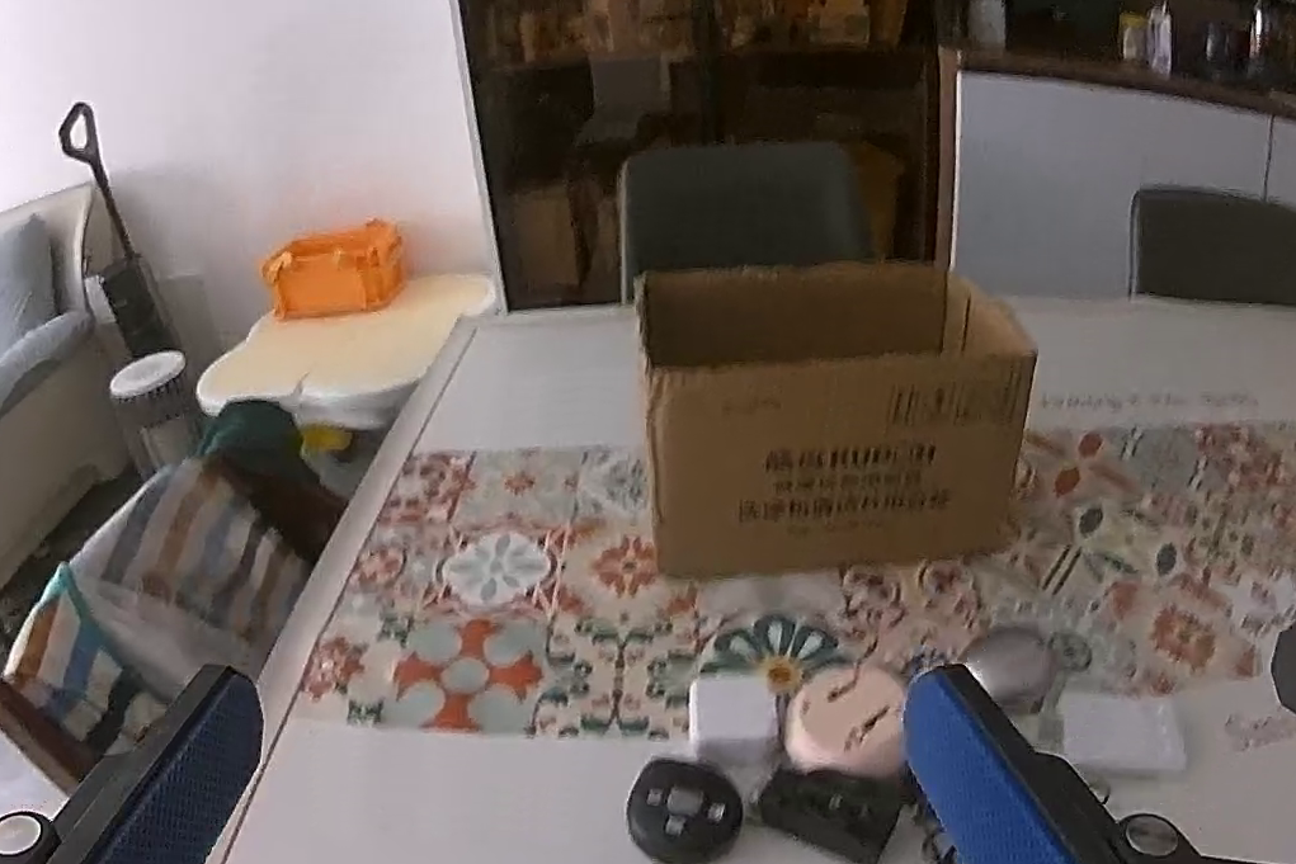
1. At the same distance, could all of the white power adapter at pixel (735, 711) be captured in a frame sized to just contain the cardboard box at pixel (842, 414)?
yes
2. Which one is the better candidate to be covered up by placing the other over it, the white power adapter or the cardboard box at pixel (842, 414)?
the white power adapter
